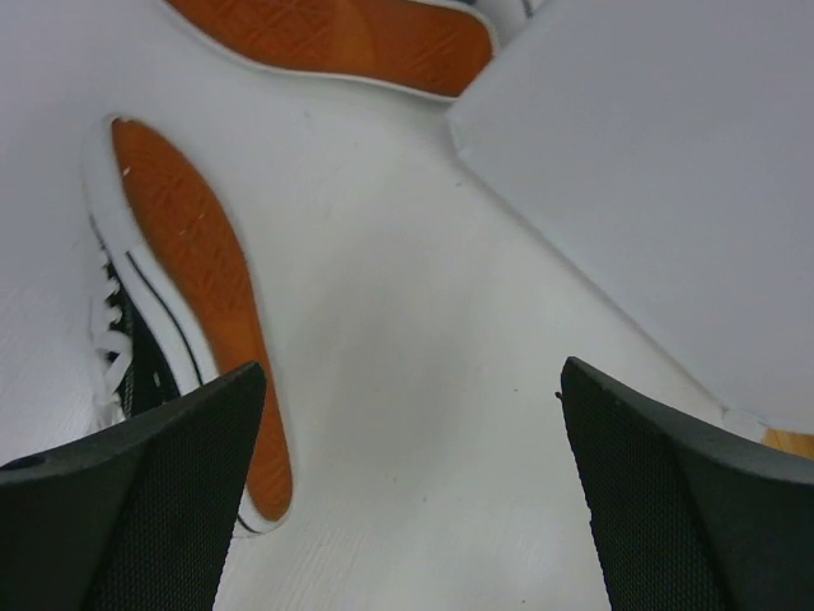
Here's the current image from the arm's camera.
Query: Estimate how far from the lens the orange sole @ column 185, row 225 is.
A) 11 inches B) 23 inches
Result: A
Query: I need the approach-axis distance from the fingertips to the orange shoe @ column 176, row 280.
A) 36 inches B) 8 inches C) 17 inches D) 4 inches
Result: D
